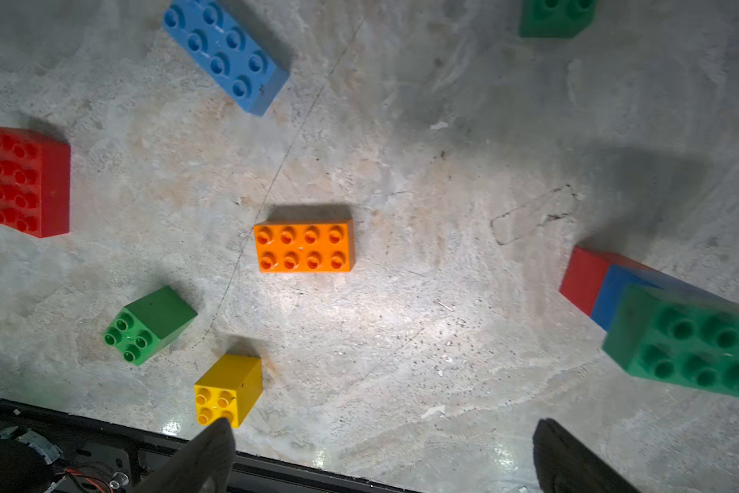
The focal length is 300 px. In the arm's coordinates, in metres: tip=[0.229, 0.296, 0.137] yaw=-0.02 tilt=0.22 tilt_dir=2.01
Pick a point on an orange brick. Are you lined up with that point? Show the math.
Orange brick: at (303, 245)
Going straight down, the gripper lands at: (400, 287)
Error right in the picture ≈ -0.065 m
Error up in the picture ≈ 0.032 m
Picture right, in the arm's axes = (cos(yaw), sin(yaw)) = (cos(-0.02), sin(-0.02)) = (1.000, -0.020)
Picture up, in the arm's axes = (-sin(yaw), cos(yaw)) = (0.020, 1.000)
Move = error right * picture right + error up * picture up = -0.065 * (1.000, -0.020) + 0.032 * (0.020, 1.000) = (-0.064, 0.033) m
Target = tip + move = (0.229, 0.296) + (-0.064, 0.033) = (0.165, 0.329) m
Distance to move = sqrt((-0.064)^2 + 0.033^2) = 0.072 m
Lined up (within 0.02 m)? 0.072 >= 0.02, so no
